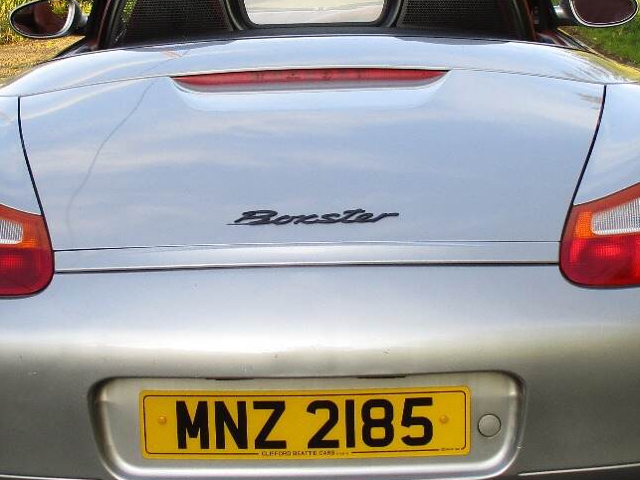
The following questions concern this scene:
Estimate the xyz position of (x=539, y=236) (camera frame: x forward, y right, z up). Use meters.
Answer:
(1.92, 0.35, 0.01)

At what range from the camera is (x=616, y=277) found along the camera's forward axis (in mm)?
1930

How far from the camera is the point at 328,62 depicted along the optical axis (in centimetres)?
249

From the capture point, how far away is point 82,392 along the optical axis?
74.0 inches

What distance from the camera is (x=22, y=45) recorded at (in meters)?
12.7

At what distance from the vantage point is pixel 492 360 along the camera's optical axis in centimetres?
185

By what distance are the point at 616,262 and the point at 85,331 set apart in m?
0.86

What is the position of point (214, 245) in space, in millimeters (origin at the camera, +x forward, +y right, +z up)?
(1893, -167, -9)

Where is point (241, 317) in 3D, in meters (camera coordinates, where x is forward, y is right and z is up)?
(1.84, -0.12, -0.12)

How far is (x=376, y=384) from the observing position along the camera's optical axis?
6.09ft

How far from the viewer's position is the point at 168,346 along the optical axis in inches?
72.3

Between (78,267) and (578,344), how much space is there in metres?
0.80

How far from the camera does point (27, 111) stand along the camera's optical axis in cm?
234

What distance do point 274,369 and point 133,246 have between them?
1.01ft

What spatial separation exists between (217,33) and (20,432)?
4.86 feet

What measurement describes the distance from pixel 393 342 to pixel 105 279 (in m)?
0.47

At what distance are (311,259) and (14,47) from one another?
36.7 feet

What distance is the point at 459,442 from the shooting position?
6.23 feet
